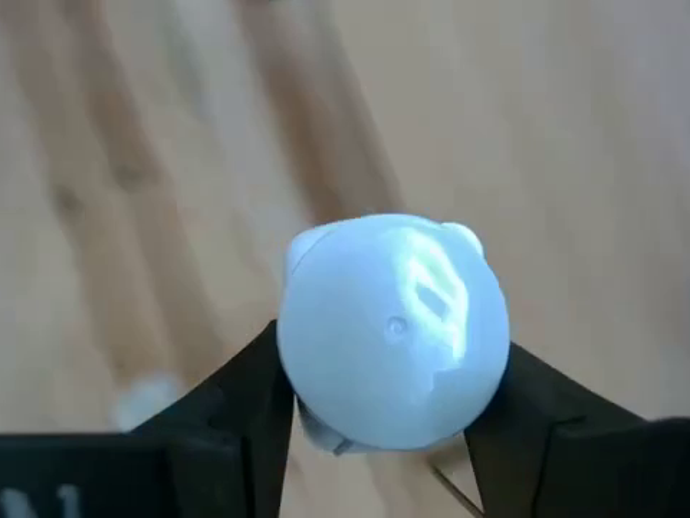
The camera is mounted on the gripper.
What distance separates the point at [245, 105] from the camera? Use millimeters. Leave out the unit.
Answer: 365
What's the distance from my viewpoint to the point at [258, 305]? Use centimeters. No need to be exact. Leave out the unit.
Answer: 35
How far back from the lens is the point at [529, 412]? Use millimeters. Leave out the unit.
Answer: 68
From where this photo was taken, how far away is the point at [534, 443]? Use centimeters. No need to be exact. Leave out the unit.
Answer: 7
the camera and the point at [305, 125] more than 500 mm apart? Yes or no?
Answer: no
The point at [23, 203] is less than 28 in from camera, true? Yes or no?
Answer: yes
